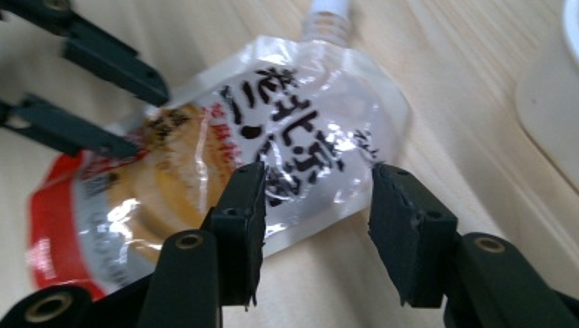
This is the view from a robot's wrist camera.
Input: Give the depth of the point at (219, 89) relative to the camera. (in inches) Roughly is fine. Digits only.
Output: 6
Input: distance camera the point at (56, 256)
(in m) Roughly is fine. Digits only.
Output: 0.13
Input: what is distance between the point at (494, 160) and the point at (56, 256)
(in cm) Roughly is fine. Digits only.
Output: 18
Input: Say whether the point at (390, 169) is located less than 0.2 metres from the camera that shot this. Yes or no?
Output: Yes.
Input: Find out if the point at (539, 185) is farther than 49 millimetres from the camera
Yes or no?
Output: Yes.
